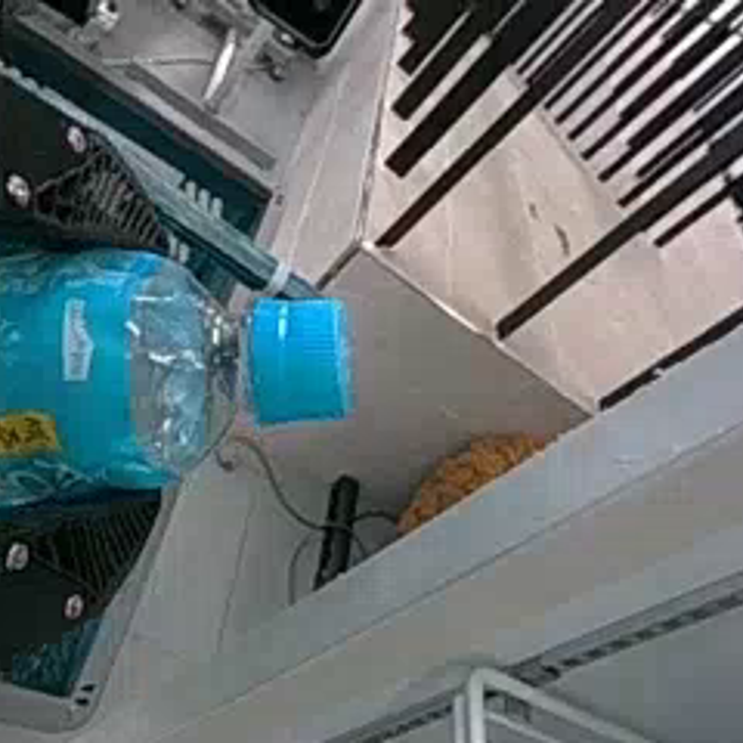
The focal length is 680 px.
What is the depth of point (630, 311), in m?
1.876
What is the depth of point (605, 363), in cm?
148.8
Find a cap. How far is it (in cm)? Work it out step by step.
Pixel: (301, 379)
Edge pixels: (301, 301), (301, 419)
Size in the image = 419 − 301 = 118 px
Physical size ≈ 3.1 cm
Distance = focal length × physical size ÷ size in the image = 680 × 3.1 ÷ 118 = 17.9 cm
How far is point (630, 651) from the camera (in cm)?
32.2
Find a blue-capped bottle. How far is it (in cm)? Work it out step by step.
Pixel: (41, 379)
Edge pixels: (68, 253), (93, 497)
Size in the image = √((93 − 68)² + (497 − 253)²) = 245 px
Physical size ≈ 5.7 cm
Distance = focal length × physical size ÷ size in the image = 680 × 5.7 ÷ 245 = 15.8 cm
